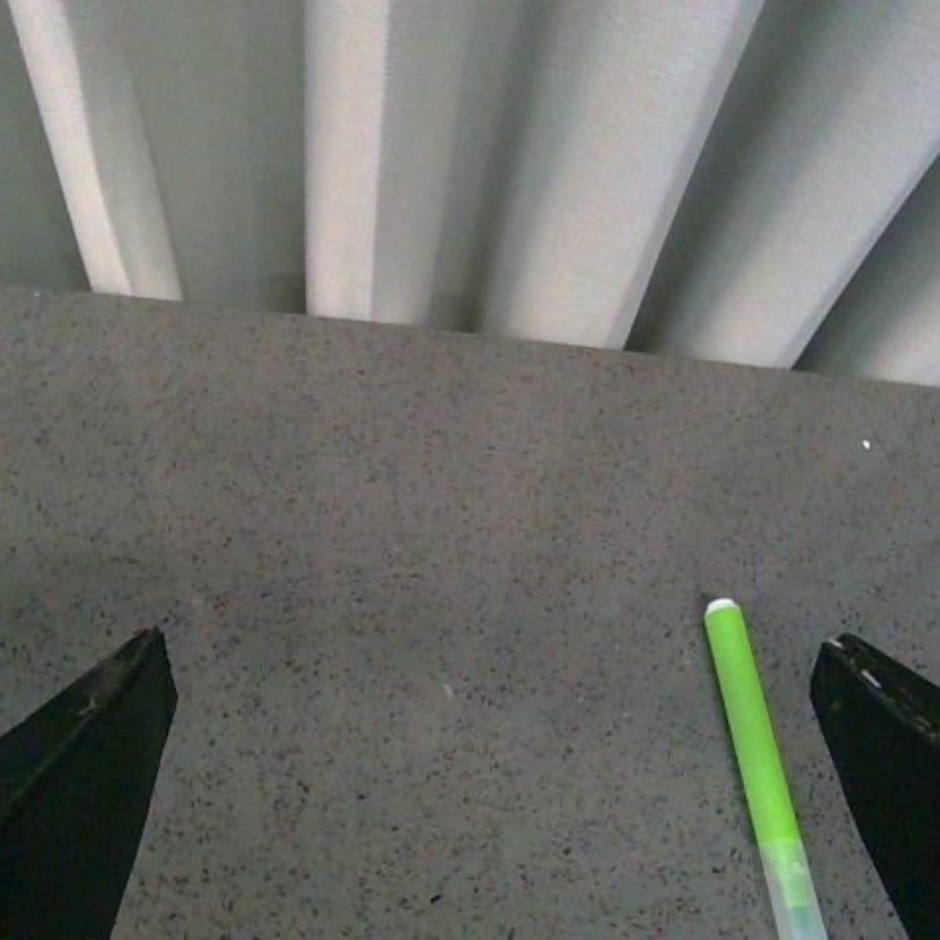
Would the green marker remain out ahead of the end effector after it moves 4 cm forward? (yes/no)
yes

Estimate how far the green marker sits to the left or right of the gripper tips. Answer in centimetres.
It's 12.1 cm to the right.

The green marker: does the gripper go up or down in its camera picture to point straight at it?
In the picture, down.

